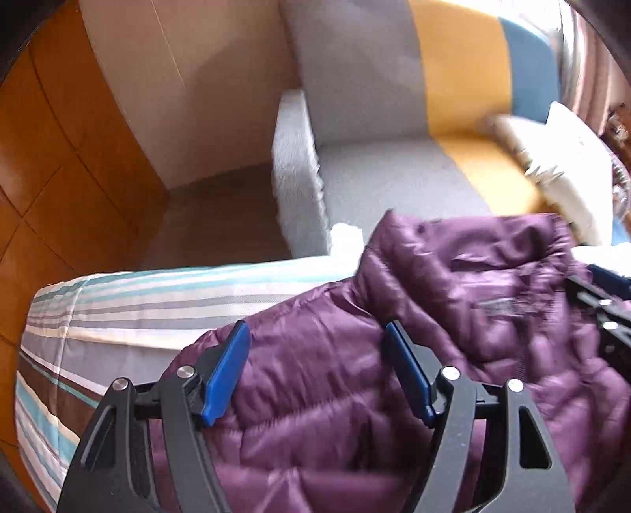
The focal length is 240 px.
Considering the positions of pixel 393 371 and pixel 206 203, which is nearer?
pixel 393 371

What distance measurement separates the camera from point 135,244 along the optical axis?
961 mm

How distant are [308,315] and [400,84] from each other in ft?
2.44

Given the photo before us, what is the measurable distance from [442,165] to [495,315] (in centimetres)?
55.1

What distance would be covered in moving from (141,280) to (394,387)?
234 mm

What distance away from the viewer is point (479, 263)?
0.13 metres

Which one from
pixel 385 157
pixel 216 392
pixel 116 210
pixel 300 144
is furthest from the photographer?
pixel 116 210

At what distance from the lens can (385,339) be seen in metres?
0.10

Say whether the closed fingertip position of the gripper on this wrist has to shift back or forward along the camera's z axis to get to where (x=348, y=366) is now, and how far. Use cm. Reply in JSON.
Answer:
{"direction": "back", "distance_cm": 3.0}

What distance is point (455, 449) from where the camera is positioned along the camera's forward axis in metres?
0.04

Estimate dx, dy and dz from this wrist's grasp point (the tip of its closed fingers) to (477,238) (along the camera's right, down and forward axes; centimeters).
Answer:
(11.0, -5.2, 0.5)

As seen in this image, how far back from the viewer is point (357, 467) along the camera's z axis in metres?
0.08

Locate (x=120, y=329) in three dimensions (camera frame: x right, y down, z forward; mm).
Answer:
(-182, 62, 169)

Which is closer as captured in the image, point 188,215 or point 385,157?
point 385,157

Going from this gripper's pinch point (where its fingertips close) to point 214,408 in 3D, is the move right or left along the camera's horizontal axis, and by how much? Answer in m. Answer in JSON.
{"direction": "left", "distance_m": 0.032}

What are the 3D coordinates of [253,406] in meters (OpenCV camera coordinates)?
(-0.028, 0.066, 0.096)

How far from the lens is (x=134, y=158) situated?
0.91 meters

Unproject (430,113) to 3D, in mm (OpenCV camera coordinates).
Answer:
(368, -477, 594)

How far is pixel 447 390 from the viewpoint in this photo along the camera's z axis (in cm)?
6.1

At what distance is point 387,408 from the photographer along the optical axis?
3.46 inches

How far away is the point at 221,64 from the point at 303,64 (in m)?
0.48

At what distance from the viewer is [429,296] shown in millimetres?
104

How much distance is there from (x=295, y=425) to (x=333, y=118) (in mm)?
746

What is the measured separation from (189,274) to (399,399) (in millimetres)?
181

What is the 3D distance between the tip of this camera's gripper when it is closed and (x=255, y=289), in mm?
57

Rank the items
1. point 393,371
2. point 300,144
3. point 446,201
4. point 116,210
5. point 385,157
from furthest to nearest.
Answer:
point 116,210 > point 385,157 > point 446,201 > point 300,144 > point 393,371

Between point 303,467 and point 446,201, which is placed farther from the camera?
point 446,201
